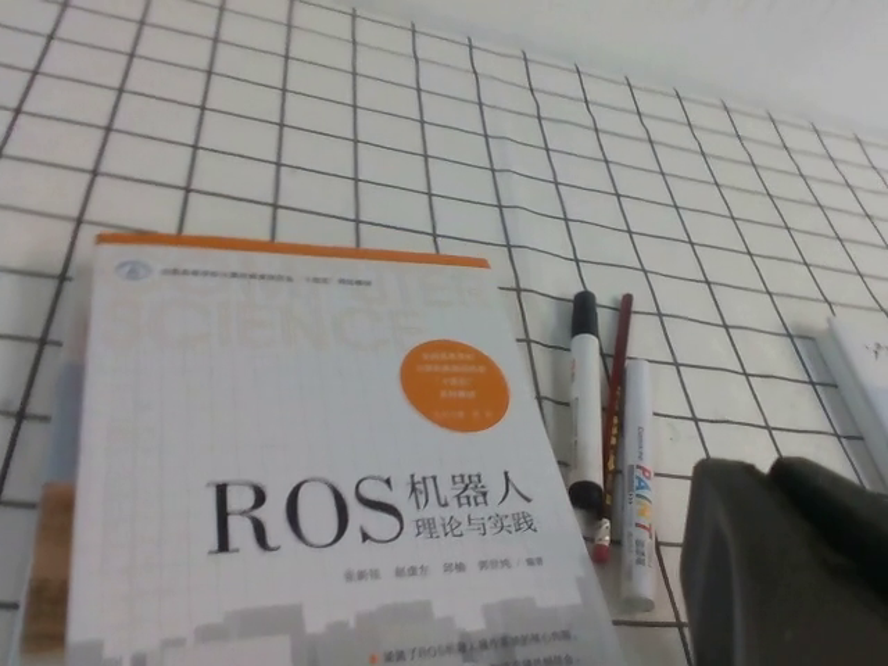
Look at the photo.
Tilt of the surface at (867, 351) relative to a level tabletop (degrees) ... 1
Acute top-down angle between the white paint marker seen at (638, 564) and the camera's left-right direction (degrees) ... 81
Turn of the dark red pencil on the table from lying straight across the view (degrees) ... 78
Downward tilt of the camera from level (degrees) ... 44
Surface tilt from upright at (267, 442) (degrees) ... 89
